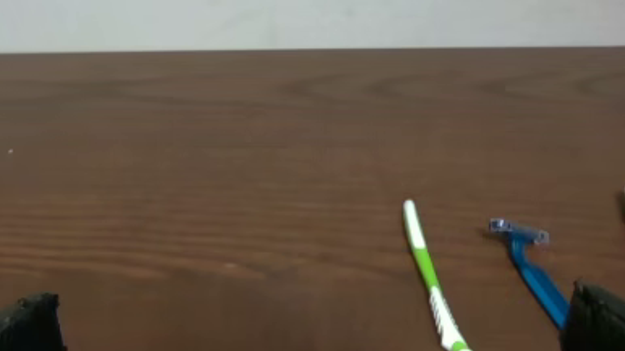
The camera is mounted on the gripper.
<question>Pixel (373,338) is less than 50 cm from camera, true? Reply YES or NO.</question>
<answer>YES</answer>
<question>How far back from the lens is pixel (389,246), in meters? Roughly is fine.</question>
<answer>approximately 0.35 m</answer>
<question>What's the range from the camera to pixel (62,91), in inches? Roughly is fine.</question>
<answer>approximately 21 in</answer>
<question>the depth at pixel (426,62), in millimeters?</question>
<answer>approximately 576 mm</answer>
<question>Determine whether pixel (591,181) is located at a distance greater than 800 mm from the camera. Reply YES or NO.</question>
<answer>NO</answer>
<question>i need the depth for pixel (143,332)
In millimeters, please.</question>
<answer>approximately 296 mm</answer>
